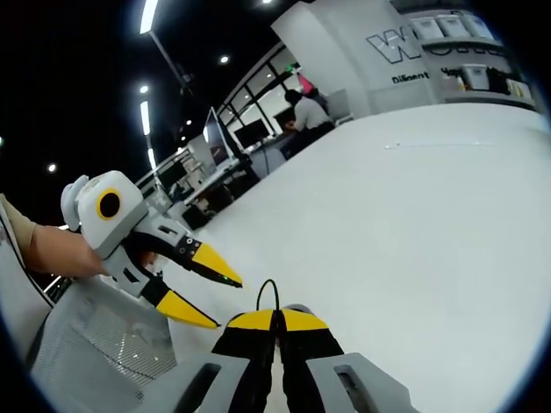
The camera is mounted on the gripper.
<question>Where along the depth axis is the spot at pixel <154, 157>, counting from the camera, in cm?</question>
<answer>381</answer>
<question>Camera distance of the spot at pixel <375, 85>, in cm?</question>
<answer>173</answer>
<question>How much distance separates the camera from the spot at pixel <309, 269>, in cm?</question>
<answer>20</answer>
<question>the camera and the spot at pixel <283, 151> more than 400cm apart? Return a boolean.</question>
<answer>false</answer>
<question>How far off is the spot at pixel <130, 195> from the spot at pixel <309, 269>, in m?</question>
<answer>0.21</answer>
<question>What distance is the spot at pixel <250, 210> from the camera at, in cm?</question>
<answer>49</answer>
